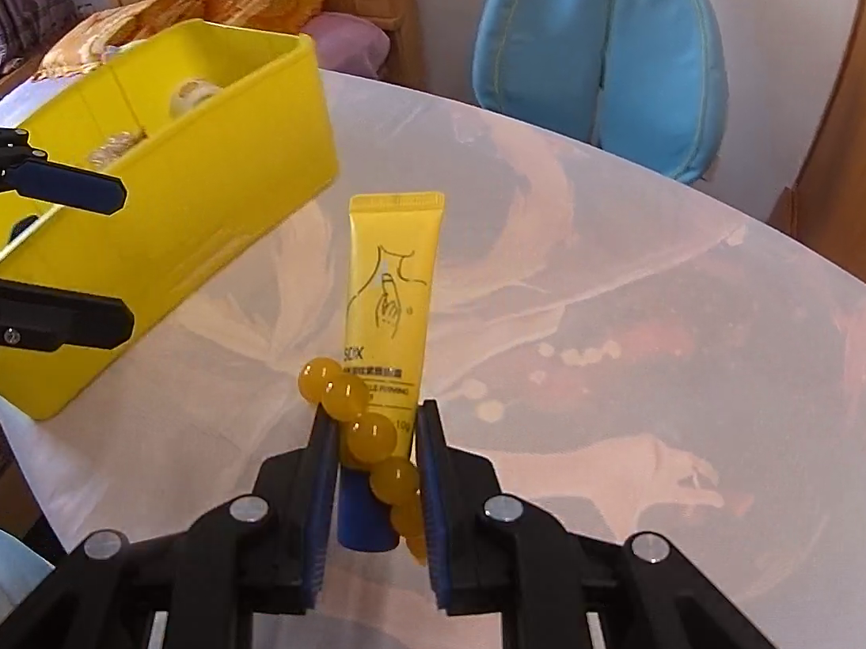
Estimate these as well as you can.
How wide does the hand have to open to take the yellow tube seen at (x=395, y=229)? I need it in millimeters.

approx. 22 mm

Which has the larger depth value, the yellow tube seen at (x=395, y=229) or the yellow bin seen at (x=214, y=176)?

the yellow bin

